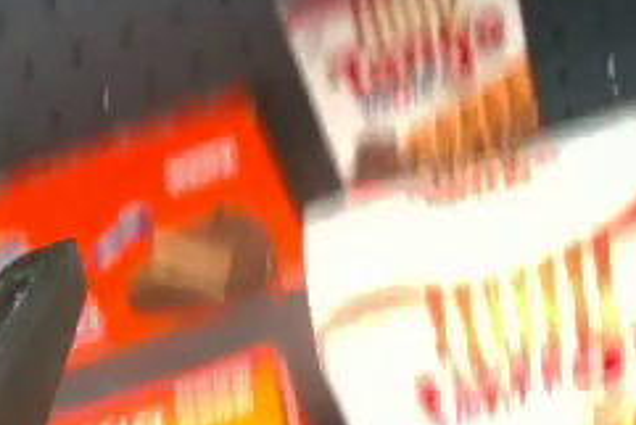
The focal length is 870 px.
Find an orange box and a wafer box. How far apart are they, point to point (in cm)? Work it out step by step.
Orange box: pixel (167, 196), depth ≈ 40.6 cm
Wafer box: pixel (513, 278), depth ≈ 20.2 cm
Gap in the image plane ≈ 13.4 cm
Depth gap = 40.6 − 20.2 = 20.4 cm
Total distance = √(gap in the image plane² + depth gap²) = √(13.4² + 20.4²) = 24.4 cm
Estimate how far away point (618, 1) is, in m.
0.434
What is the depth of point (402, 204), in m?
0.230
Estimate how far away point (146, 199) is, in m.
0.405
